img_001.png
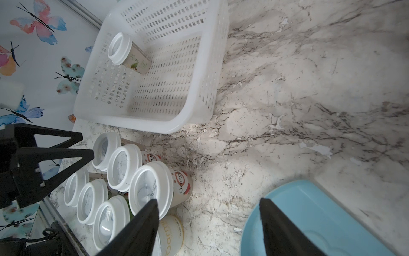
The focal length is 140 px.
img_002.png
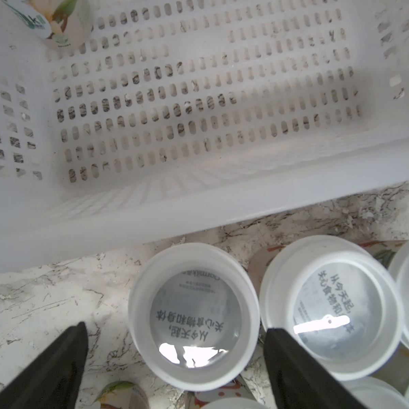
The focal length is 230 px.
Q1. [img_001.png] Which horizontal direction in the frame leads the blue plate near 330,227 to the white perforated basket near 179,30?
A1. left

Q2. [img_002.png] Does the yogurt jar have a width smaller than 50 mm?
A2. no

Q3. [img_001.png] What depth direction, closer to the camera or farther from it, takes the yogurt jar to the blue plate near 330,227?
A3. closer

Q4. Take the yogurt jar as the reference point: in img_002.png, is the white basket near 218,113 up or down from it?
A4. up

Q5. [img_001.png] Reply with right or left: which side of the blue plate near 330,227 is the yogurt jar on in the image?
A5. left

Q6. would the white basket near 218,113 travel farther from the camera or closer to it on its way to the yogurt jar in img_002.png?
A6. closer

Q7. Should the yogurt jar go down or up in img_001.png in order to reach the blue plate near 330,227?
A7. down

